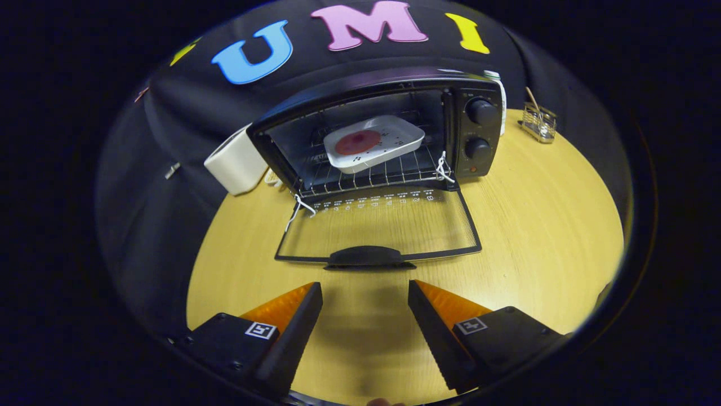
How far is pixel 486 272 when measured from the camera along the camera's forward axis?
0.588 ft

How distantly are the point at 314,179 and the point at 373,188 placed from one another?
11.4 cm

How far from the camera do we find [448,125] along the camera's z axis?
0.19 metres

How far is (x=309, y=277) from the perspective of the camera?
0.24 meters

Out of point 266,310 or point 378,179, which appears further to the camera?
point 378,179

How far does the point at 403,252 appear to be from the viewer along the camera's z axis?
0.23m

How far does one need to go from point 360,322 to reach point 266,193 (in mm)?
378

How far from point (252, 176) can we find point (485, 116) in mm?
528

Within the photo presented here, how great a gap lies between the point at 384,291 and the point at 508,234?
190mm

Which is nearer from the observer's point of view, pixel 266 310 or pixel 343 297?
pixel 266 310

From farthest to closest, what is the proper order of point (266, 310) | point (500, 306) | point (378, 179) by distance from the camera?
point (378, 179) > point (500, 306) > point (266, 310)

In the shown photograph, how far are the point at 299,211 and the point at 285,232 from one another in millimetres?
53

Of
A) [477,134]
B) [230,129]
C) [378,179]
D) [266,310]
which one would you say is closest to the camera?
[266,310]

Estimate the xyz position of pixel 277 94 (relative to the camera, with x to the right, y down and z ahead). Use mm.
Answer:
(-318, -480, 482)

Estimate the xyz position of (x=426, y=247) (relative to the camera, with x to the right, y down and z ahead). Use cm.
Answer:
(7.8, 5.4, 22.4)

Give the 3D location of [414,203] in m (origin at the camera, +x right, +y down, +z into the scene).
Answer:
(0.074, -0.012, 0.271)

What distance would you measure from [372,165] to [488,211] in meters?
0.19

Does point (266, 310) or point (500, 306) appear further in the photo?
point (500, 306)

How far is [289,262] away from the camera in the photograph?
26.3 centimetres

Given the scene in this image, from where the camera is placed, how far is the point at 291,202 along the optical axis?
348mm

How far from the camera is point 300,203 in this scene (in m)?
0.29

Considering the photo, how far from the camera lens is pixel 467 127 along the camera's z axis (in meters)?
0.18

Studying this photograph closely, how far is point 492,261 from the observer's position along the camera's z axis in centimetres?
18.5
